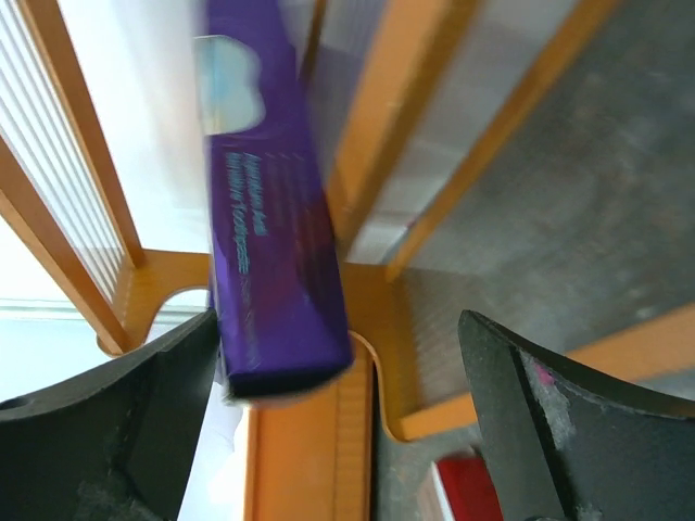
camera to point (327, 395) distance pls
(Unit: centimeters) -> I'd say 51.9 centimeters.
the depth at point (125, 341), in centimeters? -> Close to 38.0 centimeters.
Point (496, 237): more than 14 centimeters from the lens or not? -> yes
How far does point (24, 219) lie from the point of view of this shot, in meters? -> Point (24, 219) sits about 0.194 meters away.
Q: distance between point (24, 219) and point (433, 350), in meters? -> They're about 0.330 meters apart.
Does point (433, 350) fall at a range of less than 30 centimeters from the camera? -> no
